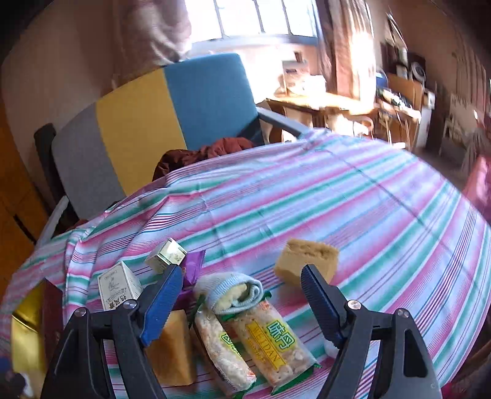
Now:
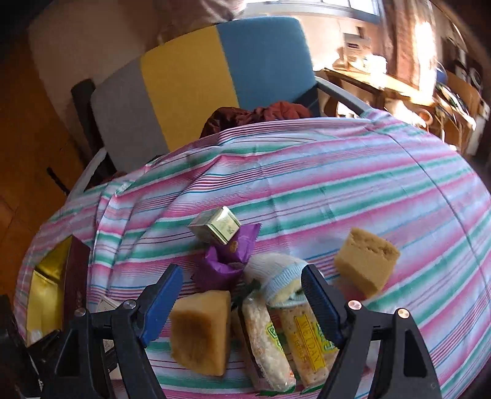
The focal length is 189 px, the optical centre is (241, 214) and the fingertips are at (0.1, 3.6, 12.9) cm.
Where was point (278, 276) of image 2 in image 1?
[217, 287]
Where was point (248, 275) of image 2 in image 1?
[196, 293]
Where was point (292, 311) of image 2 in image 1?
[243, 320]
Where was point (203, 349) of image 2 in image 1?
[167, 362]
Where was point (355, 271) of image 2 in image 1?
[295, 276]
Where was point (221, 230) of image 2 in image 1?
[169, 259]
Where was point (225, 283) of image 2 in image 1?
[179, 303]
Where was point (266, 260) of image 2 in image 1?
[210, 278]
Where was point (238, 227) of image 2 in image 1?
[185, 255]
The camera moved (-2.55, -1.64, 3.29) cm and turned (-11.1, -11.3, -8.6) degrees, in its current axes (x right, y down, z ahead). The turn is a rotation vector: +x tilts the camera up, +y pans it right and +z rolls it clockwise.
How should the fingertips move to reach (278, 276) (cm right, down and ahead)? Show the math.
Same point in image 1: (217, 287)
Lens distortion: too large to triangulate
Depth by eye ≈ 14.3 cm
Right of the camera ≈ 3.0 cm
Down from the camera ≈ 4.9 cm
From the fingertips = (right, down, depth) - fingertips = (3.0, 4.9, 14.3) - (0.1, 3.6, 12.9) = (2.9, 1.3, 1.4) cm
Between the fingers? maybe
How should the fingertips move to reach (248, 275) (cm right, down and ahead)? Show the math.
Same point in image 1: (196, 293)
Lens distortion: too large to triangulate
Depth by eye ≈ 17.3 cm
Right of the camera ≈ 0.7 cm
Down from the camera ≈ 5.8 cm
From the fingertips = (right, down, depth) - fingertips = (0.7, 5.8, 17.3) - (0.1, 3.6, 12.9) = (0.6, 2.2, 4.4) cm
Between the fingers? no
